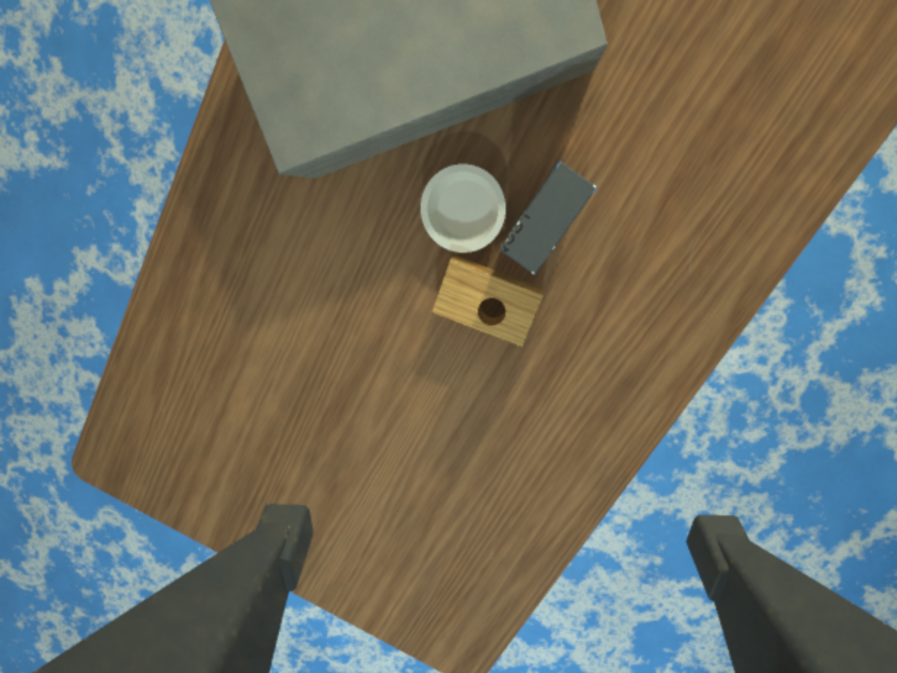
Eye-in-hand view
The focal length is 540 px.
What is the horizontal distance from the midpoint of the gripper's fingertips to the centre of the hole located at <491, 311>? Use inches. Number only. 0.7
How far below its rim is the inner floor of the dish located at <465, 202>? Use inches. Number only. 0.5
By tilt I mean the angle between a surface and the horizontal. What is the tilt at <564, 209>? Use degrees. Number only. 0
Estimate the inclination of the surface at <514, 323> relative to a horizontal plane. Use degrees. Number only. 0
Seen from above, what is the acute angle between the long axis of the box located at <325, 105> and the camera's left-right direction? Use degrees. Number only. 19
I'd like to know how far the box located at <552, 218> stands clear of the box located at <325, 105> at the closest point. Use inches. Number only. 2.0
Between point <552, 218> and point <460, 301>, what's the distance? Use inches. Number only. 4.0
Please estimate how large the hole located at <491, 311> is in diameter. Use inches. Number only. 0.8
